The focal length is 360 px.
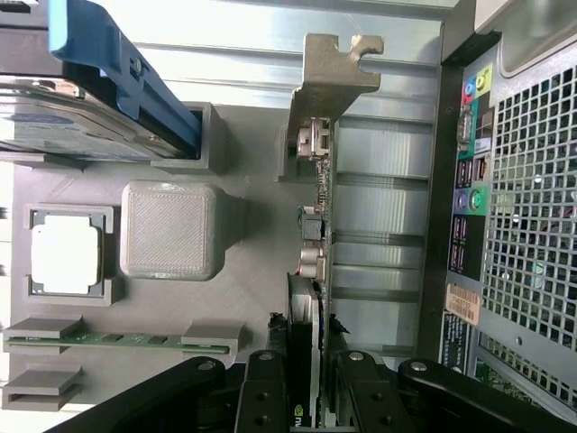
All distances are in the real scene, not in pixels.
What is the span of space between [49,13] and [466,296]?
0.22 metres

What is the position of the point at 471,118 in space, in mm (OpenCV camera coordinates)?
(111, -61, 212)

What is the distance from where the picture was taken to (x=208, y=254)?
100mm

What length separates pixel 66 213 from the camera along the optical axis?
0.743 ft

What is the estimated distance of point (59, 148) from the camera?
0.615ft

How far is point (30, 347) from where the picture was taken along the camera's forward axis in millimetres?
216

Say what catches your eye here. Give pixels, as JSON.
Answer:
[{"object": "gpu", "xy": [317, 211]}]

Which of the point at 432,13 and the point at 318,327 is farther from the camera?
the point at 432,13

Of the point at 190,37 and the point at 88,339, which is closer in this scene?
the point at 88,339

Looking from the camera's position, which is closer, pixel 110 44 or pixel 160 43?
pixel 110 44

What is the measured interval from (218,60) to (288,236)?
130 millimetres

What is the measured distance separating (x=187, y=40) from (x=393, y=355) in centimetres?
26.3

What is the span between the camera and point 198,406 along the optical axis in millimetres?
93

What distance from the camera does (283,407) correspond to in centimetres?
7.9

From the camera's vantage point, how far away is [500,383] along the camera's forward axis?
0.639 feet

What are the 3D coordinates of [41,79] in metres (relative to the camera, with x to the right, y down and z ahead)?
(-0.063, -0.036, 0.089)

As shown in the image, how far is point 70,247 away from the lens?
0.732 feet

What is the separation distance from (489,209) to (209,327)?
0.18m
